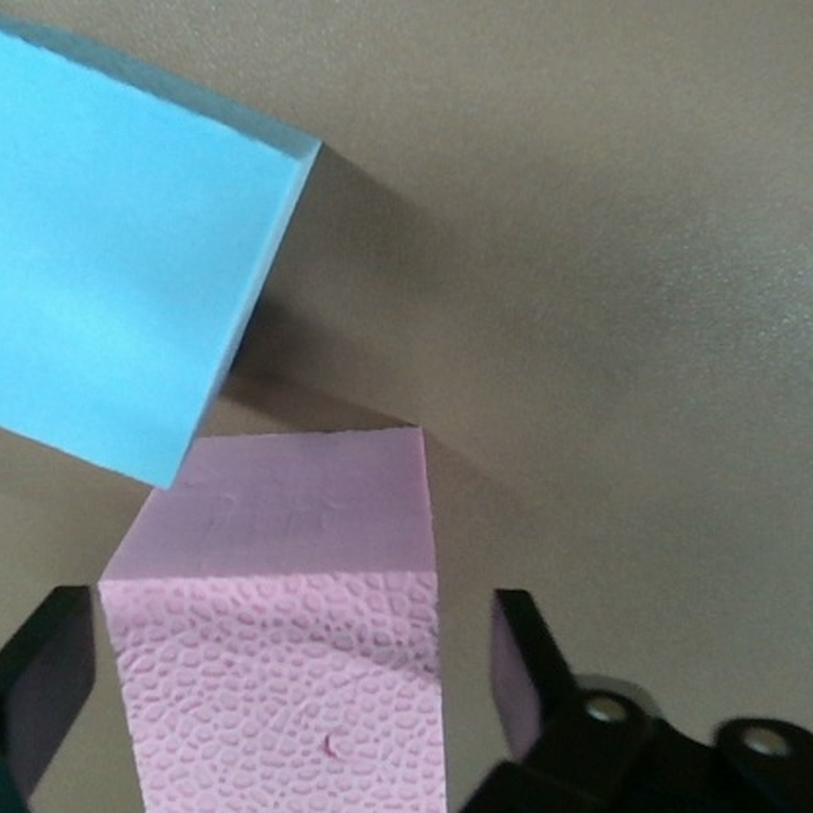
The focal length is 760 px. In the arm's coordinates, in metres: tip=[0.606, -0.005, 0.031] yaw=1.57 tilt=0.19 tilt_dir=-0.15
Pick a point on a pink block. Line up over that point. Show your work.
Pink block: pixel (268, 587)
Spot straight below the gripper: (290, 638)
Gap right in the image: about 0.000 m
Gap up in the image: about 0.028 m
Image right, in the arm's axes = (cos(yaw), sin(yaw)) = (cos(1.57), sin(1.57)) = (0.001, 1.000)
Image up, in the arm's axes = (-sin(yaw), cos(yaw)) = (-1.000, 0.001)
Move = gap right * image right + gap up * image up = 0.000 * (0.001, 1.000) + 0.028 * (-1.000, 0.001) = (-0.028, 0.000) m
New position = tip + move = (0.606, -0.005) + (-0.028, 0.000) = (0.578, -0.005) m
Distance to move = sqrt((-0.028)^2 + 0.000^2) = 0.028 m
Already lined up (within 0.02 m)? 0.028 >= 0.02, so no
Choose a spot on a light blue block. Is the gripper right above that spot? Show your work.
Light blue block: pixel (83, 212)
Spot straight below the gripper: (290, 638)
Gap right in the image: about -0.026 m
Gap up in the image: about 0.094 m
Image right, in the arm's axes = (cos(yaw), sin(yaw)) = (cos(1.57), sin(1.57)) = (0.001, 1.000)
Image up, in the arm's axes = (-sin(yaw), cos(yaw)) = (-1.000, 0.001)
Move = gap right * image right + gap up * image up = -0.026 * (0.001, 1.000) + 0.094 * (-1.000, 0.001) = (-0.094, -0.026) m
New position = tip + move = (0.606, -0.005) + (-0.094, -0.026) = (0.512, -0.031) m
Distance to move = sqrt((-0.094)^2 + (-0.026)^2) = 0.098 m
Lined up (within 0.02 m)? 0.098 >= 0.02, so no
